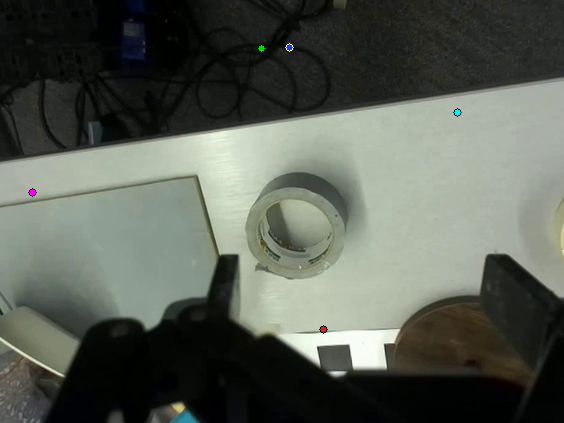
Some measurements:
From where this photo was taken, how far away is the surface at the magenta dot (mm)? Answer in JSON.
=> {"value_mm": 541}
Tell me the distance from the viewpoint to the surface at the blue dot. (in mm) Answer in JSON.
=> {"value_mm": 1141}
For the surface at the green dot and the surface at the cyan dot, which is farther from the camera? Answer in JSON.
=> {"value": "surface at the green dot"}
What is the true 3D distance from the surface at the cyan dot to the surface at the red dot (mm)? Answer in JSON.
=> {"value_mm": 290}
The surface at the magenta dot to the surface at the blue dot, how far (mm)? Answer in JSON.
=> {"value_mm": 787}
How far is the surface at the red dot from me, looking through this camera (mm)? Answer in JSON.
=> {"value_mm": 549}
